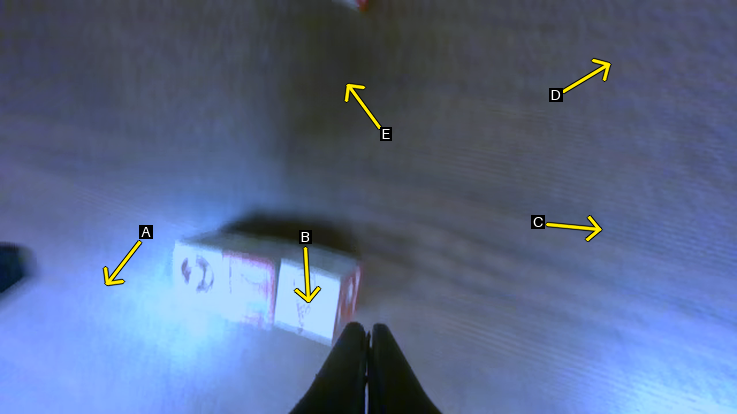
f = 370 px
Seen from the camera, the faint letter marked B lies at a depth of 16.8 cm.
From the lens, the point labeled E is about 17.8 cm away.
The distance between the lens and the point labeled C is 15.2 cm.
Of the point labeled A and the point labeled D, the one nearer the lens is the point labeled D.
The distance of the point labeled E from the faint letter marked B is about 10.2 cm.
